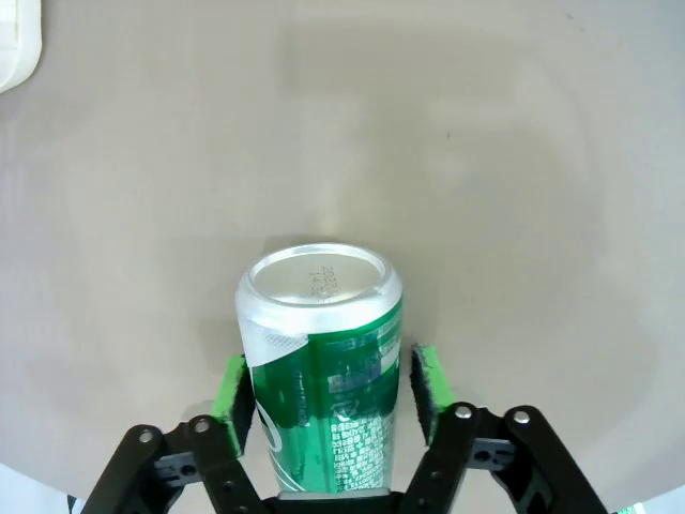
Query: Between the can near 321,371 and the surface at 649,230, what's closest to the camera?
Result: The can near 321,371
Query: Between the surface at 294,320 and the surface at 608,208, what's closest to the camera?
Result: The surface at 294,320
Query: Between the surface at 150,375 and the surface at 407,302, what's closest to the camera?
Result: The surface at 407,302
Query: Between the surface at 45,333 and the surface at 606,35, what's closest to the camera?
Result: The surface at 606,35
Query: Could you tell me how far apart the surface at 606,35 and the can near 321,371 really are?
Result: Approximately 16 cm
